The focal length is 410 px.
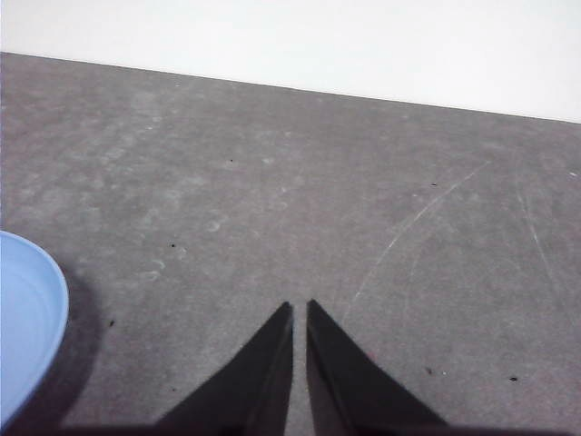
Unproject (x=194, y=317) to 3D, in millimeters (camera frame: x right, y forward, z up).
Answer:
(-67, 265, -65)

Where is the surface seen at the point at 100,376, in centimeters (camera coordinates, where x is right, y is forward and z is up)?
(-10.8, 22.5, -8.7)

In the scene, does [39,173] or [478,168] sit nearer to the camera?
[39,173]

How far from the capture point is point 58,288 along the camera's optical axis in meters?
0.240

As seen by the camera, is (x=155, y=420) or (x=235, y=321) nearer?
(x=155, y=420)

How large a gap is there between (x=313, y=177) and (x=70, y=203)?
0.232 metres

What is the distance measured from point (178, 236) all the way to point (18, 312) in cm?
11.8

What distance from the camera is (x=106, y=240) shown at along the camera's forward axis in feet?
1.046

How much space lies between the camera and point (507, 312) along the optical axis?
11.87 inches

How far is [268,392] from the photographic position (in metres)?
0.079

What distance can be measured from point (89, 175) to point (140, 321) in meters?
0.198

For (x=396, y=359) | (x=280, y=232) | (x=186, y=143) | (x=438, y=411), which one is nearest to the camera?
(x=438, y=411)

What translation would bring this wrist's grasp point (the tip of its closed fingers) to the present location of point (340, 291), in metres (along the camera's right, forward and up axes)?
(0.031, 0.177, -0.025)

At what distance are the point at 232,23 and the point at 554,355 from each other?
1.993 feet

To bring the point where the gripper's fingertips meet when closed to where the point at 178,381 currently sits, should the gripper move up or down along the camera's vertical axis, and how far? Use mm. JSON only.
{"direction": "down", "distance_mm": 61}

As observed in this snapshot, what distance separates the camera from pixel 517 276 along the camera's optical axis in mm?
337

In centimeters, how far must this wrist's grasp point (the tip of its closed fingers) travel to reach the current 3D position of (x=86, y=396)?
15.8

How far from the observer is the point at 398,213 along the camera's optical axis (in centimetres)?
39.9

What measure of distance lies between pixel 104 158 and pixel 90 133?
0.069 m

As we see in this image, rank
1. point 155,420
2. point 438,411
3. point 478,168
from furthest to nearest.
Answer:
1. point 478,168
2. point 438,411
3. point 155,420

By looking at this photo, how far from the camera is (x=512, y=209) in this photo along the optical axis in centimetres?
42.9

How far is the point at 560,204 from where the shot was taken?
0.450m

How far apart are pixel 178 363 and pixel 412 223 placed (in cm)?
24.4

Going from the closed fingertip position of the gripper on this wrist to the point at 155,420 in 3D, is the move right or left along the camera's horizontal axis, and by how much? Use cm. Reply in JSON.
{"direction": "left", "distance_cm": 7.3}

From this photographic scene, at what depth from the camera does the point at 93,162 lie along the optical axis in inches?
16.39

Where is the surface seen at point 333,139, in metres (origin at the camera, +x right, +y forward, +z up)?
(0.047, 0.534, 0.101)

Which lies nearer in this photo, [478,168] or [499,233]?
[499,233]
